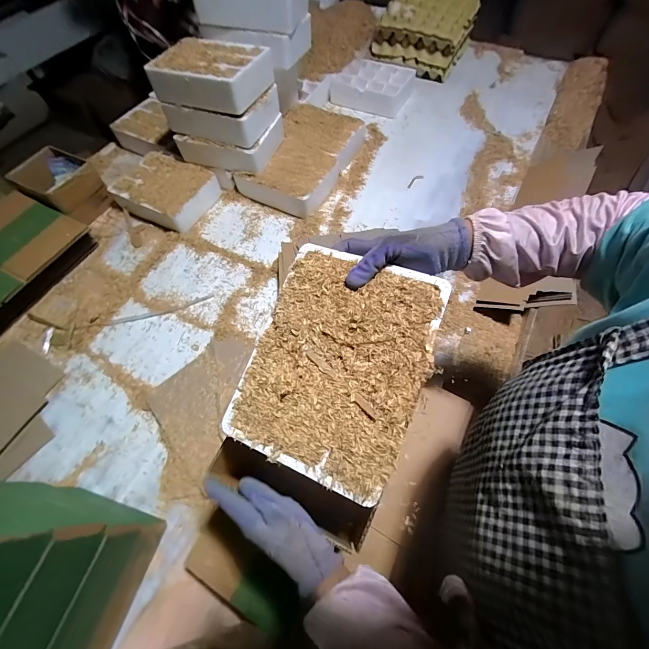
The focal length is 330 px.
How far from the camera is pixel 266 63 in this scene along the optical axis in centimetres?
80.0

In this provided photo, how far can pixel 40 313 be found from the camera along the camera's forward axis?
0.768 m

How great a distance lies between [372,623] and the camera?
285mm

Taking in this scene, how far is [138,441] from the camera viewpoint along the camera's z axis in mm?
631

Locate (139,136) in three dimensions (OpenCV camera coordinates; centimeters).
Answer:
(-53.5, -54.4, 94.7)

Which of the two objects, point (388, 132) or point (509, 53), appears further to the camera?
point (509, 53)

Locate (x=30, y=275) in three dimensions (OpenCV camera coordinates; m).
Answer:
(-0.643, -0.107, 0.715)

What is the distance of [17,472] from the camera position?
0.603 m

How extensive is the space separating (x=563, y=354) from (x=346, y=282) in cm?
21.3

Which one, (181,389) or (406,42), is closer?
(181,389)

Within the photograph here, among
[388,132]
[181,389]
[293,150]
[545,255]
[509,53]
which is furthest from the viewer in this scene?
[509,53]

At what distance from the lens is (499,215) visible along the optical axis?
361 mm

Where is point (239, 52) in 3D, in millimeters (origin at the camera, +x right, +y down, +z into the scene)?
(-192, -617, 743)

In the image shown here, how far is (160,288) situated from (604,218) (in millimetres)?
825

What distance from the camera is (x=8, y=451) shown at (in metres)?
0.624

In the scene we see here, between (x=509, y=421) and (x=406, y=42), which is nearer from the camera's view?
(x=509, y=421)

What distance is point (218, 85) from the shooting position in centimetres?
69.3

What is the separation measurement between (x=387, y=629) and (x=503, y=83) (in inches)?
60.22

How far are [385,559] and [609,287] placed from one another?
48.0 cm

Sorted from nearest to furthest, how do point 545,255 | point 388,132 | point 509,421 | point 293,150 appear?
point 509,421 < point 545,255 < point 293,150 < point 388,132

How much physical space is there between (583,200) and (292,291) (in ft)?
1.097

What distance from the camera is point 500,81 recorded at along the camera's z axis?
116.2cm

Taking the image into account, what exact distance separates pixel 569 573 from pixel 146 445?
2.151 feet
